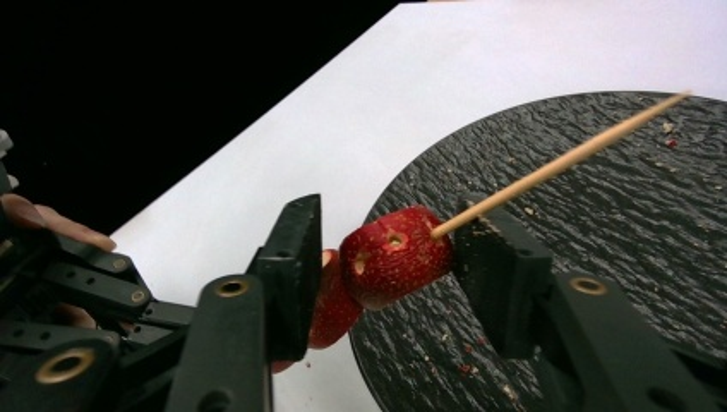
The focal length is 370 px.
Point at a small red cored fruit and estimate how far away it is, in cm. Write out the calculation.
Position in the image: (395, 260)
Endpoints: (345, 281), (430, 236)
Size in pixels = sqrt((430 - 345)^2 + (281 - 236)^2) = 96 px
Actual size: about 2.5 cm
Distance = focal length * actual size / size in pixels = 370 * 2.5 / 96 = 9.6 cm
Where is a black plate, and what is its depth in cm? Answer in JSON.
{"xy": [626, 217], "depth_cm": 16.9}
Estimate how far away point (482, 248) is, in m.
0.085
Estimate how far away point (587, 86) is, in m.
0.251
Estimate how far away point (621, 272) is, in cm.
15.5
